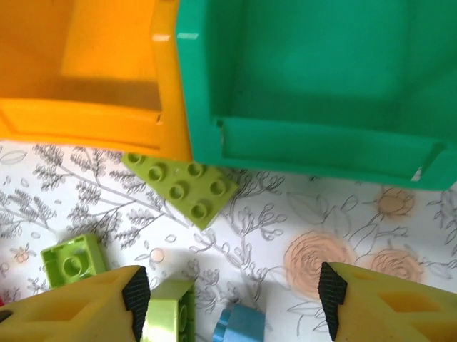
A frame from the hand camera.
- Compute the lateral displacement of the narrow lime lego at (196,188) from the center of the fingertips. In centimeters, please. Return JSON. Positive means right.
- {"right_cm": -2.0}
- does the gripper's pointing line pass within 3 cm of the blue lego at (241,323)
Return JSON.
- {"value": false}
- Which direction and how far sideways to align the fingertips with the inner orange bin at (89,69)? In centimeters, please. Return JSON. Use signs: + is right.
- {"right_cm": -9.5}
- For the hand to aim right at the inner orange bin, up or down according to its camera? Return JSON.
- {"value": "up"}
- The gripper must shift which way to line up with the green lego at (70,261), left or right? Return JSON.
- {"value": "left"}
- Give the depth of the green lego at (70,261) relative to the camera. In centimeters, please. Return JSON.
- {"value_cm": 17.1}
- How far must the jaws travel forward to reach the level of the narrow lime lego at (196,188)? In centimeters, please. Return JSON.
- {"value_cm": 6.5}
- How far must I push the gripper forward so the fingertips line up with the blue lego at (241,323)? In centimeters, please. Return JSON.
- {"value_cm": 2.6}
